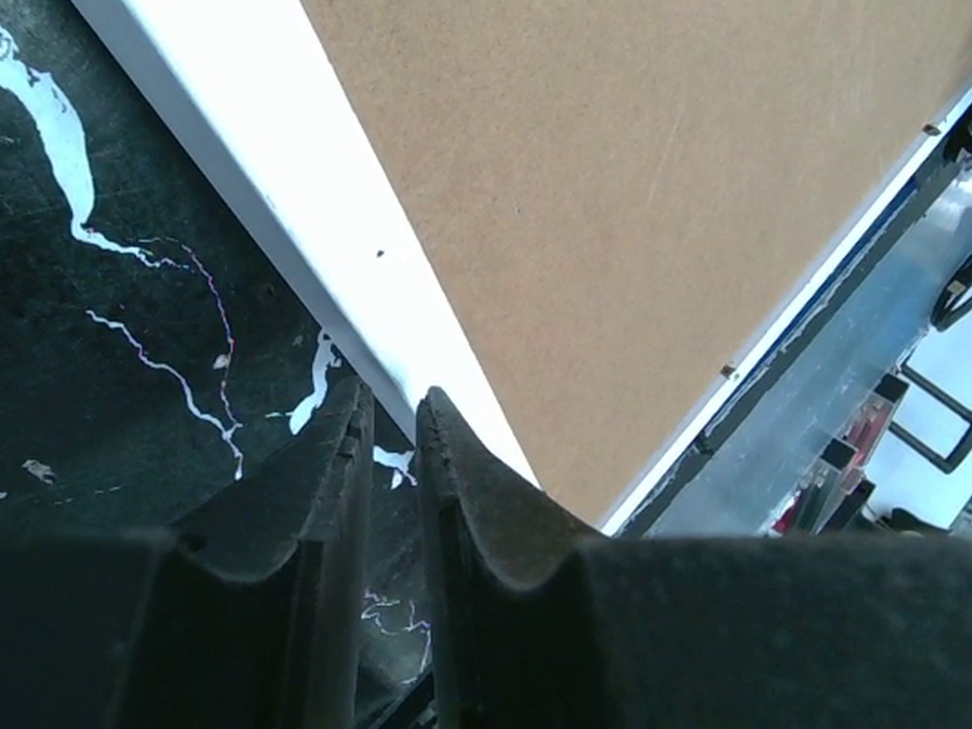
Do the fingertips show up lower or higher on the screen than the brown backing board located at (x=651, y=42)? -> Lower.
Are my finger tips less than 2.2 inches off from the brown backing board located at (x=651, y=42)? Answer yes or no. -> No.
